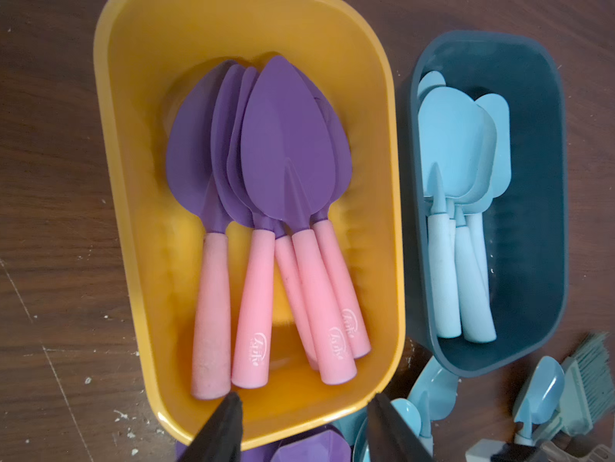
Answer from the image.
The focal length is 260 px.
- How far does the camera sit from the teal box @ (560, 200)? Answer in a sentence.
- The depth is 0.262 m.
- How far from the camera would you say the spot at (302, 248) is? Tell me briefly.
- About 0.191 m from the camera.
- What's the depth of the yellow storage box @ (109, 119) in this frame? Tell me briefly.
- Looks like 0.124 m.
